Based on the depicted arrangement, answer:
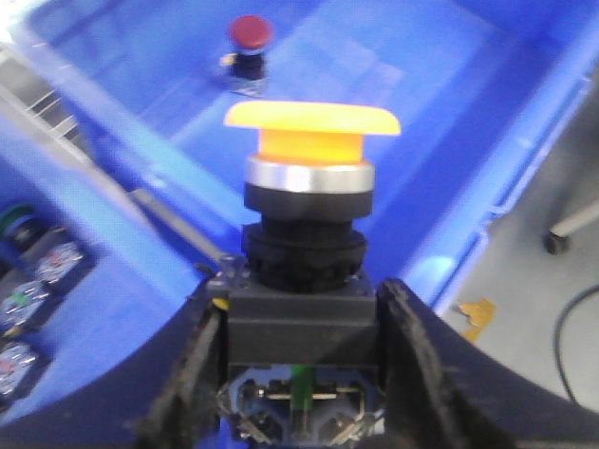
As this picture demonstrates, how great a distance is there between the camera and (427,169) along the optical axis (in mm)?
460

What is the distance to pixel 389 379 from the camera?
0.101 meters

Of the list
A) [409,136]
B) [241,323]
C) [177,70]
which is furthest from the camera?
[409,136]

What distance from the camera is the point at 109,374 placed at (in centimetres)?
7.4

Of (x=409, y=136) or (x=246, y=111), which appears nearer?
(x=246, y=111)

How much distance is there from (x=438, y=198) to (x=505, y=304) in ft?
3.215

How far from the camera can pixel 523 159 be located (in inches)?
10.95

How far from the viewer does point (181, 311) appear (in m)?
0.095

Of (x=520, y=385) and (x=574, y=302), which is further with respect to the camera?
(x=574, y=302)

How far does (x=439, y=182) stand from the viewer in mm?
455

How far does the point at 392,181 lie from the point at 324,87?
0.127 metres

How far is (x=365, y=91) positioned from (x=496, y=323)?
99.3cm

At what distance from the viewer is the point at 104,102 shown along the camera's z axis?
0.944 feet

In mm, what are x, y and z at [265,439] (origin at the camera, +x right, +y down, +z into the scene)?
(-8, 48, 107)

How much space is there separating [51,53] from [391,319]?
0.298m

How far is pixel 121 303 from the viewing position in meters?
0.393

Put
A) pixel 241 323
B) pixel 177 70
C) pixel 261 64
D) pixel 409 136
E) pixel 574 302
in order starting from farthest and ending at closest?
1. pixel 574 302
2. pixel 409 136
3. pixel 261 64
4. pixel 177 70
5. pixel 241 323

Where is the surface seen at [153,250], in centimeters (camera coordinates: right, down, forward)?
(-7.8, 1.4, 25.1)

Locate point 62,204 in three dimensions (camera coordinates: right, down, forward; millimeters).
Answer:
(-131, -11, 260)

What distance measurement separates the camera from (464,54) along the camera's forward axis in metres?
0.517

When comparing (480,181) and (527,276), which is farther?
(527,276)

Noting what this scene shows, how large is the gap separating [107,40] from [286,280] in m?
0.288

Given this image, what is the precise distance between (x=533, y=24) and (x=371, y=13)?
0.571 feet
